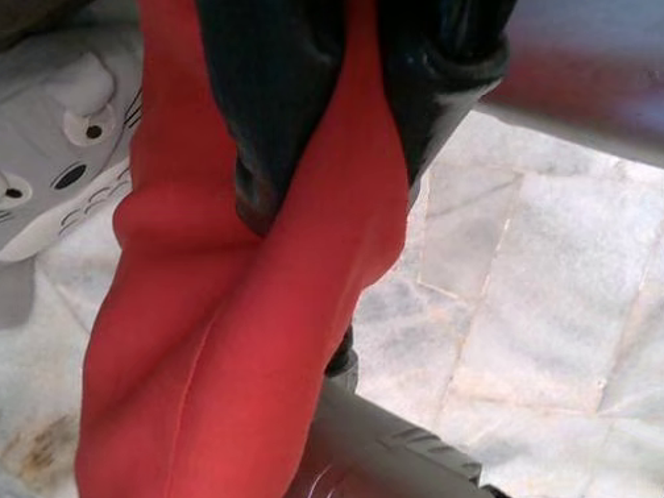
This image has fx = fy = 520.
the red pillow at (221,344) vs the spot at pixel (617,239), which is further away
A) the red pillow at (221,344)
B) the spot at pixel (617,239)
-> B)
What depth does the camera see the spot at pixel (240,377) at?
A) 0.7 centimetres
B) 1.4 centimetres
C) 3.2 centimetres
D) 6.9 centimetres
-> D)
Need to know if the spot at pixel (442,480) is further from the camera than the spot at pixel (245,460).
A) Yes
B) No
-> A)
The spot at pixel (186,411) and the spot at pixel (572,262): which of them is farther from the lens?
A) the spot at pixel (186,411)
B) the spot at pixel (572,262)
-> B)
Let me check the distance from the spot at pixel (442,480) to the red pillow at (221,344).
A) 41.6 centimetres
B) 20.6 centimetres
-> B)
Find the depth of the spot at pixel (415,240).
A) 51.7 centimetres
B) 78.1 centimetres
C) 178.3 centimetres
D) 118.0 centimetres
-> B)
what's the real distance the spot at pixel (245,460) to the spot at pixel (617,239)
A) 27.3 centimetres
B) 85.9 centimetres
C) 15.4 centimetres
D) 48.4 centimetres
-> B)
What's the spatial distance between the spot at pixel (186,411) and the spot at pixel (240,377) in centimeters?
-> 1.4 centimetres.
